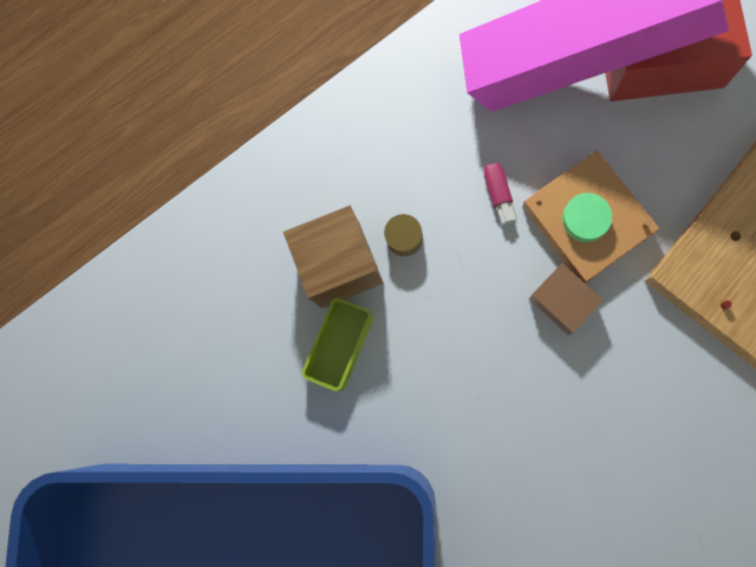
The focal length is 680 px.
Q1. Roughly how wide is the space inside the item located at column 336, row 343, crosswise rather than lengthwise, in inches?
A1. 1.1

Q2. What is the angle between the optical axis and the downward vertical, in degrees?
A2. 12

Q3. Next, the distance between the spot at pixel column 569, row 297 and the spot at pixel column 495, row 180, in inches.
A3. 4.4

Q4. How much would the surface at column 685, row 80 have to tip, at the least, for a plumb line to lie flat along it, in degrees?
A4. 0

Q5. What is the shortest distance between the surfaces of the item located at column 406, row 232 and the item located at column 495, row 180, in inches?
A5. 2.4

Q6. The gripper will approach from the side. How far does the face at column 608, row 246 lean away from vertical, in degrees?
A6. 90

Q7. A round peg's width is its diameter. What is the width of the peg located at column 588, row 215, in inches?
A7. 1.4

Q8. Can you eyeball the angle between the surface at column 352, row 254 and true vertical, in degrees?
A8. 90

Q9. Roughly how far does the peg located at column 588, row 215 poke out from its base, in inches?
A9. 0.5

